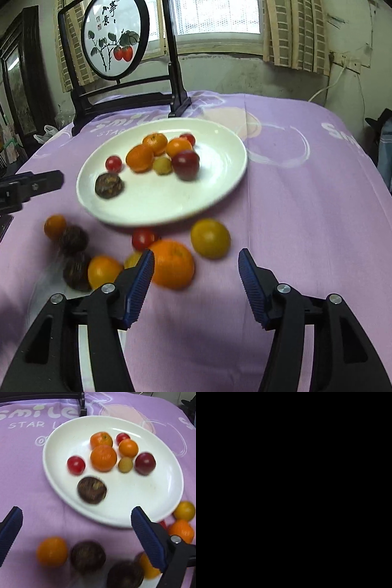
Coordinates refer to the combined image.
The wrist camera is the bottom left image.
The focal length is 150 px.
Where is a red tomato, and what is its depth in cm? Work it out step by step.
Location: (75, 465)
Endpoints: (73, 455), (79, 475)
Size in pixels = √((79 − 73)² + (475 − 455)²) = 21 px
True size ≈ 3.2 cm
Depth = focal length × true size ÷ size in pixels = 150 × 3.2 ÷ 21 = 22.9 cm
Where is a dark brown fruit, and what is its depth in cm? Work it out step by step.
Location: (92, 490)
Endpoints: (81, 479), (102, 500)
Size in pixels = √((102 − 81)² + (500 − 479)²) = 30 px
True size ≈ 4.1 cm
Depth = focal length × true size ÷ size in pixels = 150 × 4.1 ÷ 30 = 20.5 cm
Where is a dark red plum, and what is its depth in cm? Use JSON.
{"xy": [145, 464], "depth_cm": 23.1}
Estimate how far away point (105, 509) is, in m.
0.206
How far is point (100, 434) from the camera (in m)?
0.269
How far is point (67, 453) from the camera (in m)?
0.274
